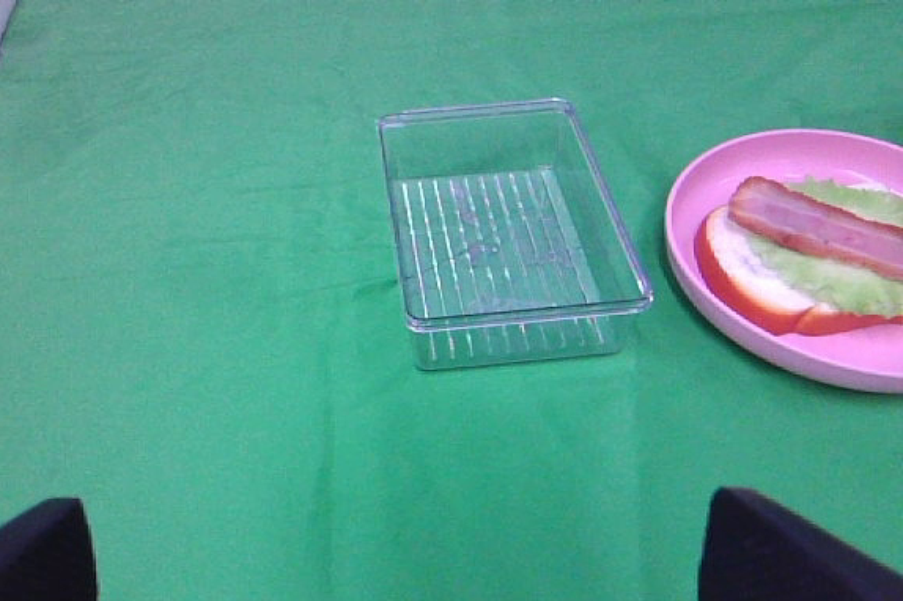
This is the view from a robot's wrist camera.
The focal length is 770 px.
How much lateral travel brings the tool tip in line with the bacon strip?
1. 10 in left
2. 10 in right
2
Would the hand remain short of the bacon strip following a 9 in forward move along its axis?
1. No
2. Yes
2
